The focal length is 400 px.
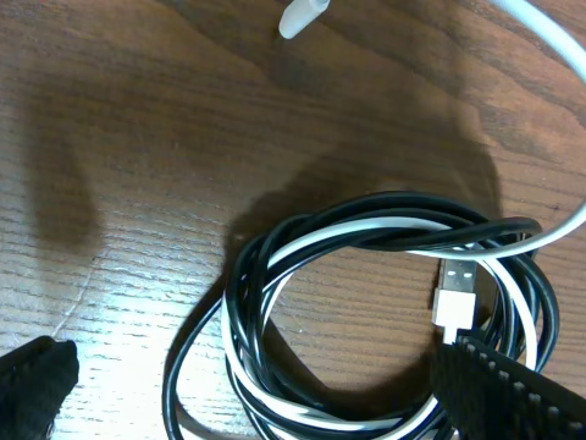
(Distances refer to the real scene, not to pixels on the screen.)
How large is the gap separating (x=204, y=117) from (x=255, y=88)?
0.018 m

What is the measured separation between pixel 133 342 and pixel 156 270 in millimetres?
27

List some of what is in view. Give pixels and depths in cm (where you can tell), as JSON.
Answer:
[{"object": "white flat plug", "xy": [457, 300], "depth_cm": 15.2}, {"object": "black cable", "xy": [244, 275]}]

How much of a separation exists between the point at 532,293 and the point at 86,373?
5.81 inches

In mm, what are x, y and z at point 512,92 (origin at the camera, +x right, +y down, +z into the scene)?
(79, -46, 150)

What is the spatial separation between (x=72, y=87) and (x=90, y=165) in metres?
0.022

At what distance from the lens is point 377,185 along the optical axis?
142 mm

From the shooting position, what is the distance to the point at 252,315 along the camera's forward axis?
0.119 m

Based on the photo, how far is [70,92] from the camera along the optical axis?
0.107 metres

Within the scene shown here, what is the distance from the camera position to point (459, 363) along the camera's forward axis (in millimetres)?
94

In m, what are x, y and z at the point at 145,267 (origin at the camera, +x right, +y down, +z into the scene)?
(-0.048, 0.015, 0.124)

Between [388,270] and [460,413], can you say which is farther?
[388,270]

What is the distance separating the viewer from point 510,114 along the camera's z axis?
0.498ft

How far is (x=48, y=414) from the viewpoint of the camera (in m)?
0.084

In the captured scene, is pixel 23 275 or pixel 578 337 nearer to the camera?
pixel 23 275

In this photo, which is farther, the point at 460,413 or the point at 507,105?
the point at 507,105

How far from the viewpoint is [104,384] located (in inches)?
5.05

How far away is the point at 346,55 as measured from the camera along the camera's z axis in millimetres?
129
